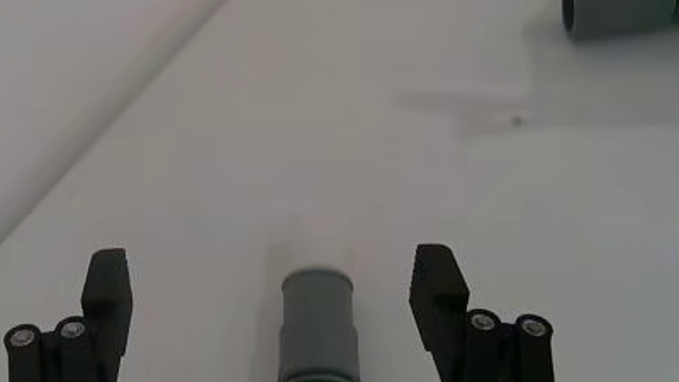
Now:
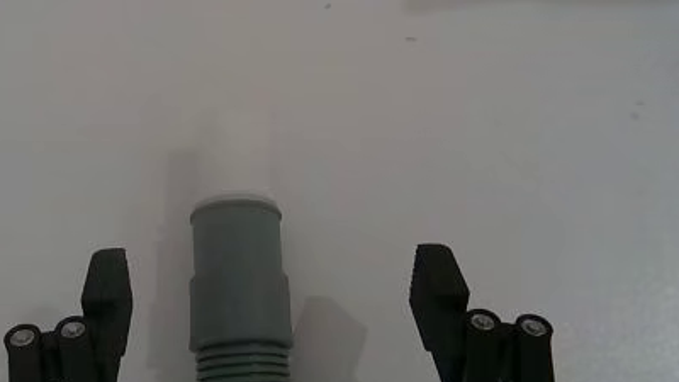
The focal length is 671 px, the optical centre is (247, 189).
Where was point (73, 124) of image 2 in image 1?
[198, 224]
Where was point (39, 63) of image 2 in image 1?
[175, 182]
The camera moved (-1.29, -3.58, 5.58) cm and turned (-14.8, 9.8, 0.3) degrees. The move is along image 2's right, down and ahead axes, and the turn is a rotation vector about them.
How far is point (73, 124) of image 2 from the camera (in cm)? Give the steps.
Same point in image 1: (198, 224)
Lens distortion: small
Corrected for the turn = (198, 224) rotated by (14.8, -9.8, -0.3) degrees = (77, 47)
Disparity in y = 47 - 124 = -77 px
Pixels from centre = 47 - 189 = -142 px
Depth = (focal length * move down - pixels from centre * move ahead) / disparity = (671 * (-3.58) - (-142) * 5.58) / (-77) = (-2402.18 - (-792.36)) / (-77) = -1609.82 / (-77) = 20.9 cm
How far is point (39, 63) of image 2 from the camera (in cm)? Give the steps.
Same point in image 1: (175, 182)
Lens distortion: small
Corrected for the turn = (175, 182) rotated by (14.8, -9.8, -0.3) degrees = (49, 1)
Disparity in y = 1 - 63 = -62 px
Pixels from centre = 1 - 189 = -188 px
Depth = (focal length * move down - pixels from centre * move ahead) / disparity = (671 * (-3.58) - (-188) * 5.58) / (-62) = (-2402.18 - (-1049.04)) / (-62) = -1353.14 / (-62) = 21.8 cm
